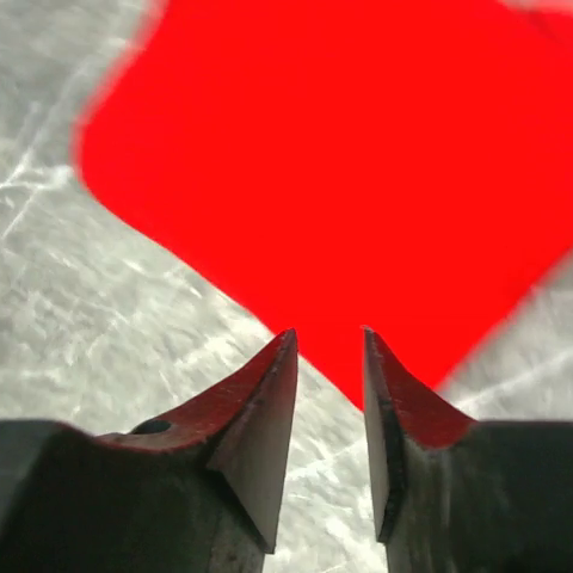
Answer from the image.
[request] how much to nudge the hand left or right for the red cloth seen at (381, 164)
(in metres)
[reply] Right: 0.022 m
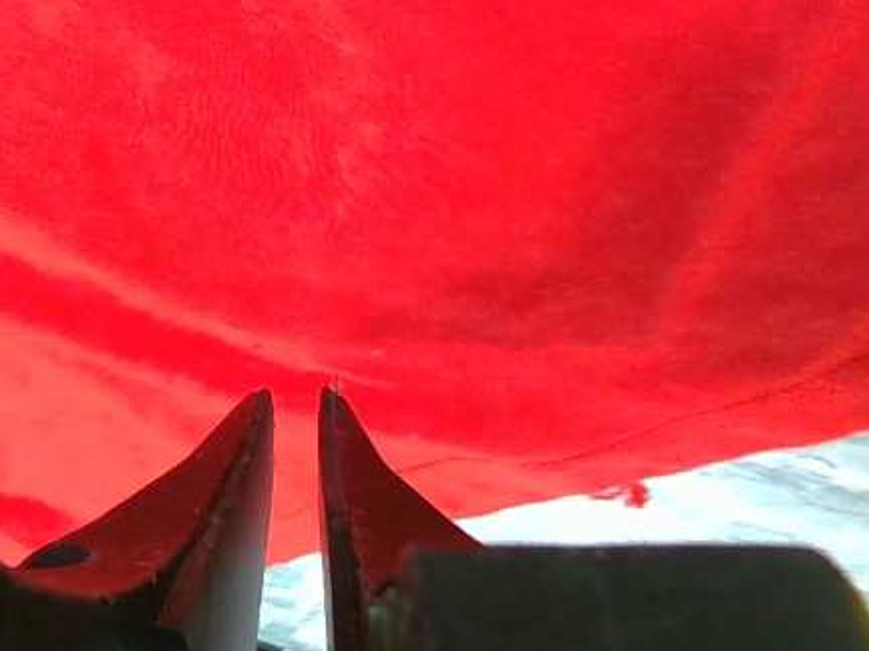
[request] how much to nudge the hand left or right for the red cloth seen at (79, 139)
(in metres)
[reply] Left: 0.039 m
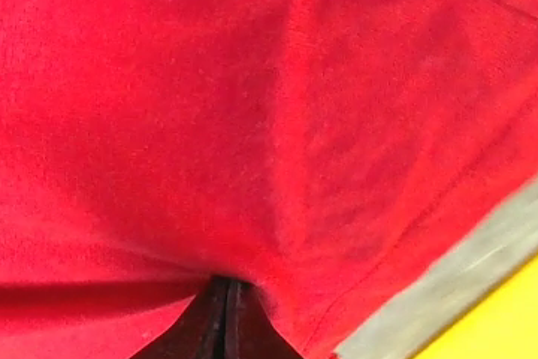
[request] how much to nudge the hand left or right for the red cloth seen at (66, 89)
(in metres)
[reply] Left: 0.024 m
